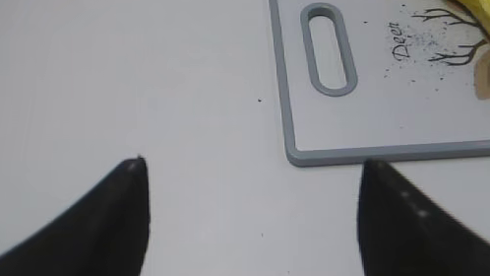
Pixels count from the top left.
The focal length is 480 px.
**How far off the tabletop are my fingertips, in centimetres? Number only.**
22.4

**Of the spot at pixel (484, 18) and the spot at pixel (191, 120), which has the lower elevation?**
spot at pixel (191, 120)

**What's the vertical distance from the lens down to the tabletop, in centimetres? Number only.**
33.8

